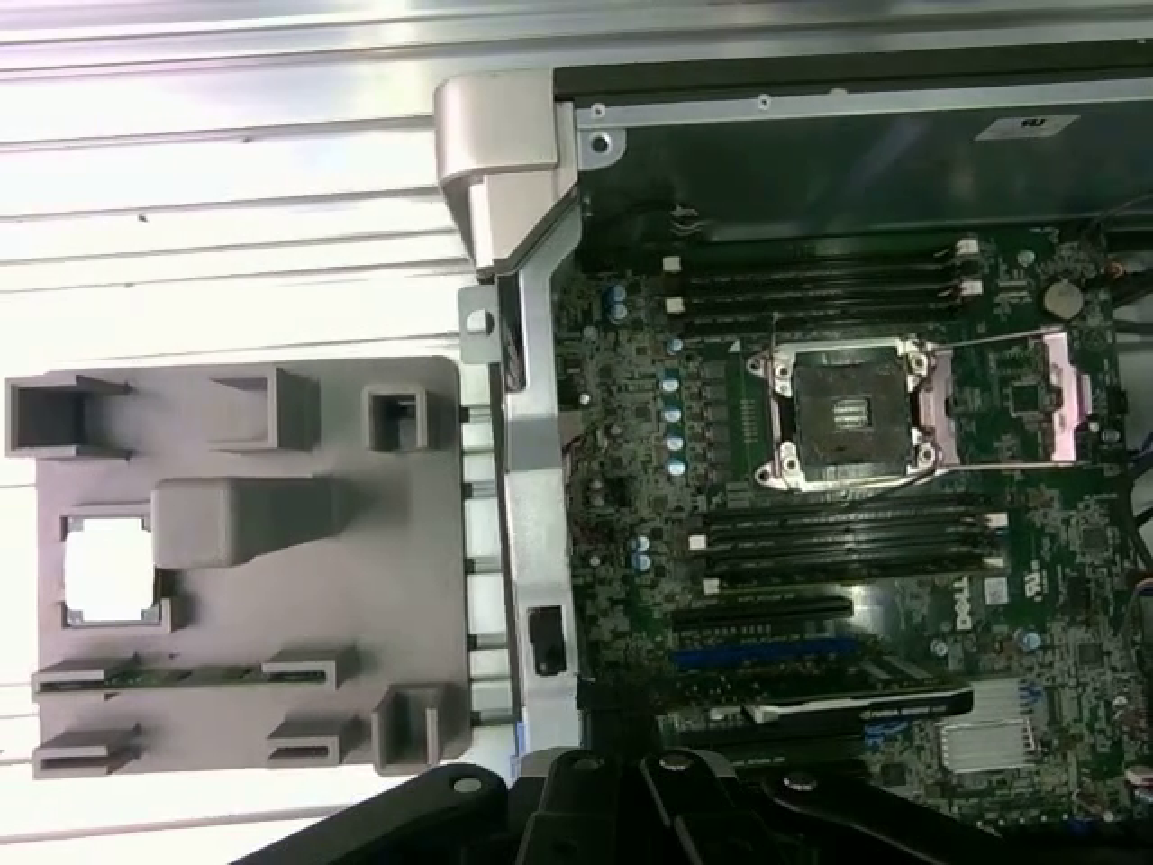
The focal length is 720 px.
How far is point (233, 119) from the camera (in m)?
0.379
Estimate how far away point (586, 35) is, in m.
0.385
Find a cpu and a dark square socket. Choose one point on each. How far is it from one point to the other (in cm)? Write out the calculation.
Cpu: pixel (108, 568), depth ≈ 34.7 cm
Dark square socket: pixel (845, 413), depth ≈ 35.8 cm
Difference in the image plane ≈ 37.3 cm
Depth difference = 35.8 − 34.7 = 1.1 cm
Distance = √(difference in the image plane² + depth difference²) = √(37.3² + 1.1²) = 37.3 cm
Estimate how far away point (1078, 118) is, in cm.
24.9
